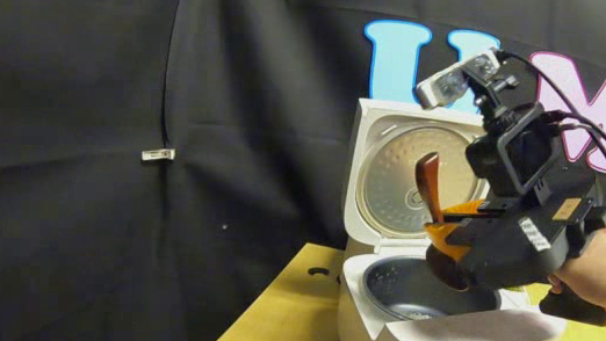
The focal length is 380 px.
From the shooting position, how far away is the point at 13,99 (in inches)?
19.91

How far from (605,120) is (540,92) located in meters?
0.219

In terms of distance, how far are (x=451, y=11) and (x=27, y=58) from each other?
934mm

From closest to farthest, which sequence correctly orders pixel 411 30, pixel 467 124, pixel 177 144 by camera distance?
pixel 467 124 → pixel 411 30 → pixel 177 144

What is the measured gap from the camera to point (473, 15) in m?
0.781

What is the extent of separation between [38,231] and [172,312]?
56.8 centimetres

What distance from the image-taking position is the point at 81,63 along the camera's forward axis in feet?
2.105

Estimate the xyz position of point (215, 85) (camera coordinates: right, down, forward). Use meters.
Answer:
(-0.230, -0.259, 0.941)

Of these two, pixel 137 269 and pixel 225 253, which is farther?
pixel 225 253

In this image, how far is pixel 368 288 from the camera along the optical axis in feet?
1.652

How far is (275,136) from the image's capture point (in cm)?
94.9

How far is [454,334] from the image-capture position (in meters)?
0.319

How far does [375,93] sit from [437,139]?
1.346ft

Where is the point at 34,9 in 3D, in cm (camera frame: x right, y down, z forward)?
(-49.7, -35.5, 49.5)

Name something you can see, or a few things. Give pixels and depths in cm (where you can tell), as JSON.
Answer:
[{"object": "inner pot", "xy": [416, 290], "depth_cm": 56.1}, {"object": "brown wooden spoon", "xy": [428, 186]}]

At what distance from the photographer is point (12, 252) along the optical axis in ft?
1.724

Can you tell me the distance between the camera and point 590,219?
21.2 cm

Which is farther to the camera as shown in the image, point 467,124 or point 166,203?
point 166,203
